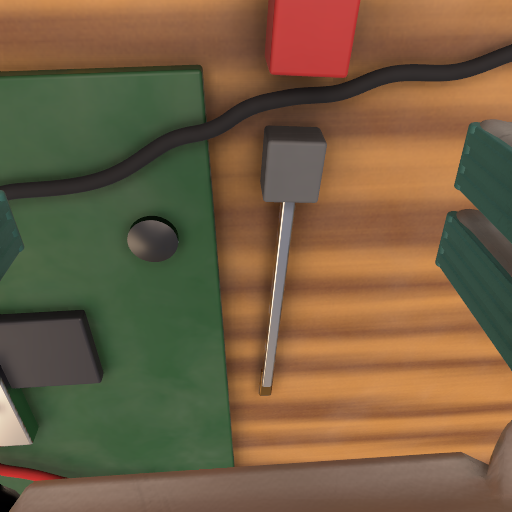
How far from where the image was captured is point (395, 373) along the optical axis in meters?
0.367

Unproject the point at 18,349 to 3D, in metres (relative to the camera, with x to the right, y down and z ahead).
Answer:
(-0.151, 0.059, 0.295)

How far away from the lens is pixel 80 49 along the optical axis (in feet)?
0.722

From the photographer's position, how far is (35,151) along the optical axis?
9.19 inches

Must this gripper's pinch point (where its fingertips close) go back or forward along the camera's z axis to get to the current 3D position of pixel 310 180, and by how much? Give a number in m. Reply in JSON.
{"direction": "forward", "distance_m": 0.112}

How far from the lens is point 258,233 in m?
0.285

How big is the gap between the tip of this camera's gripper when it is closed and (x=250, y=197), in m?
0.142

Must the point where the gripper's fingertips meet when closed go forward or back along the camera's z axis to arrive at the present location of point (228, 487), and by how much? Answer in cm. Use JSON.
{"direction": "back", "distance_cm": 8.7}

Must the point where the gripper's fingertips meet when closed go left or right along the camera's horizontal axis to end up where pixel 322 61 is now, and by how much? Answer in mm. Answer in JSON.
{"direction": "right", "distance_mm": 34}

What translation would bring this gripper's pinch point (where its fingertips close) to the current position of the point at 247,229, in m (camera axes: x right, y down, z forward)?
(0.000, -0.003, 0.153)

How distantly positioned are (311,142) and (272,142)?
0.019 metres

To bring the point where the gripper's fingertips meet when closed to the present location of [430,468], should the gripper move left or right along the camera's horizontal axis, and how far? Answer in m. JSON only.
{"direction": "right", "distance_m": 0.022}

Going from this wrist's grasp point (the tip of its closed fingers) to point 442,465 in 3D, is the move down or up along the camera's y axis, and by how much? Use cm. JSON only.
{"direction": "down", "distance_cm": 3.3}

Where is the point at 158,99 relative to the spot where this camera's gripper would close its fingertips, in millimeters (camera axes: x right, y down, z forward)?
(-41, -62, 93)

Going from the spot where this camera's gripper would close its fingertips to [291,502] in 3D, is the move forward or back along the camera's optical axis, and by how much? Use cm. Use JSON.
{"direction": "back", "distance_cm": 8.9}

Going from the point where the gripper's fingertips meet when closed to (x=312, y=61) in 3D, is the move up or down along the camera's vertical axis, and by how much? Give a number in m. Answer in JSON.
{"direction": "up", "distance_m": 0.070}

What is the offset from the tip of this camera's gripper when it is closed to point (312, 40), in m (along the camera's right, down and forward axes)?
(0.029, -0.077, 0.065)

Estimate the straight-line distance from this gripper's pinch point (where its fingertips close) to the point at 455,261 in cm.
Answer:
6.3

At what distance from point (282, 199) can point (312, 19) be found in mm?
88

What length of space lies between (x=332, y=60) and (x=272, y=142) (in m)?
0.047
